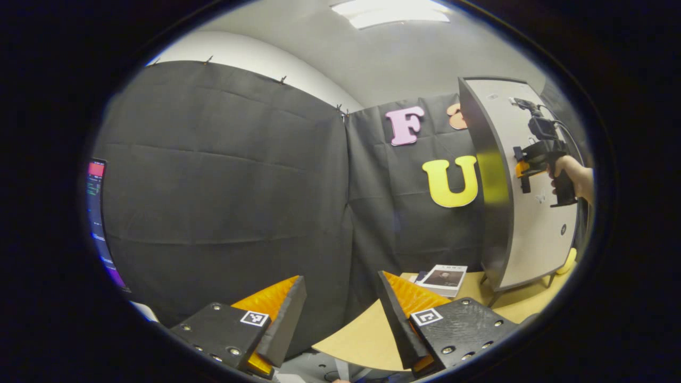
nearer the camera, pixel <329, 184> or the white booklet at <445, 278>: The white booklet at <445, 278>
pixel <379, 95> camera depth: 243 cm
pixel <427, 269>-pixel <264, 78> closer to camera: Pixel <264, 78>
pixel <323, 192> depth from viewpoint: 104 cm
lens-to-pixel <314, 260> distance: 87 cm
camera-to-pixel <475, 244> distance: 73 cm
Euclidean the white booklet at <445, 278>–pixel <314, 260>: 68 cm
